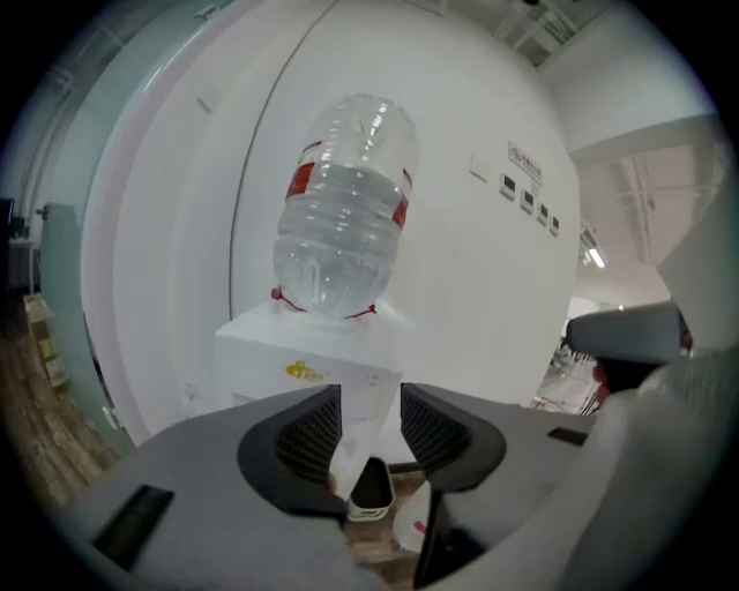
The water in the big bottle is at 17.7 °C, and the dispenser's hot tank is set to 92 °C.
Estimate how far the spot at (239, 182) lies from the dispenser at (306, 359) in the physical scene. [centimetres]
The distance is about 54.5cm.

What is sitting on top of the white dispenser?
A large clear plastic water bottle is sitting on top of it.

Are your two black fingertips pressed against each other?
No, there is a gap between my two black fingertips.

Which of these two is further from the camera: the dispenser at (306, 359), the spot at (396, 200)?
The spot at (396, 200) is further away.

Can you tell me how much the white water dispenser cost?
No, I can't tell what it cost from what I see.

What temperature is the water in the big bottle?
The water in the big bottle is at 17.7 °C.

